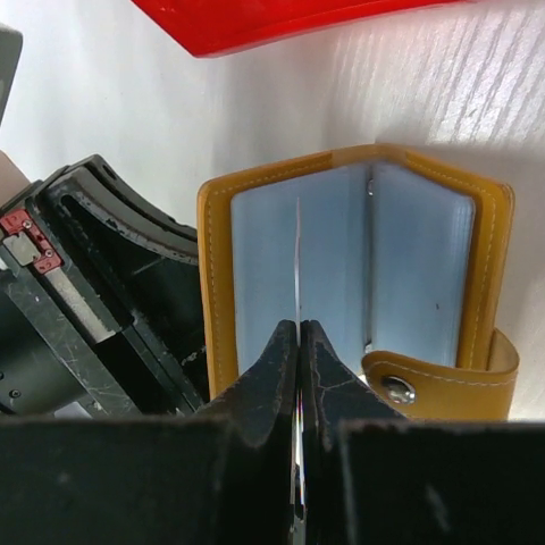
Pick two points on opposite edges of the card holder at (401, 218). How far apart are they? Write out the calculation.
True span ≈ 9.1 cm
Edges: (202, 286), (500, 280)
Apparent span = √((500 − 202)² + (286 − 280)²) = 298 px
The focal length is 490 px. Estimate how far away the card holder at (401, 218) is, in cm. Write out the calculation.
Distance = focal length × true span / apparent span = 490 × 9.1 / 298 = 15.0 cm
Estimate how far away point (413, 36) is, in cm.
16.5
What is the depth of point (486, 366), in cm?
15.5
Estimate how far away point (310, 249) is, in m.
0.16
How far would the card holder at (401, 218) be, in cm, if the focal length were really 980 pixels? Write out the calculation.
Distance = focal length × true span / apparent span = 980 × 9.1 / 298 = 29.9 cm
